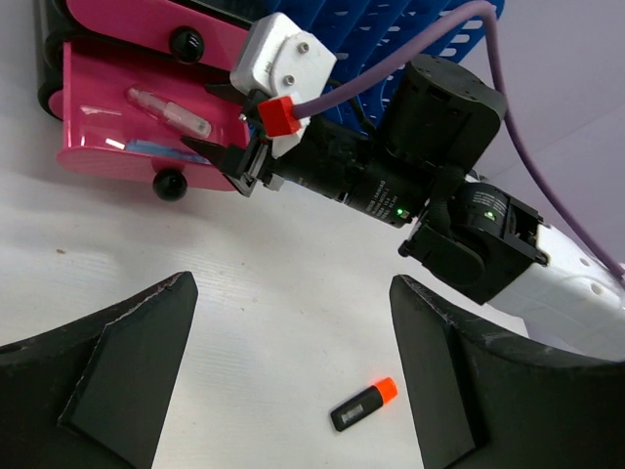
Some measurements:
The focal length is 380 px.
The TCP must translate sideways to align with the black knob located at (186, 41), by 3.9 in to the left.
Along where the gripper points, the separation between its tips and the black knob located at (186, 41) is 10.0 in.
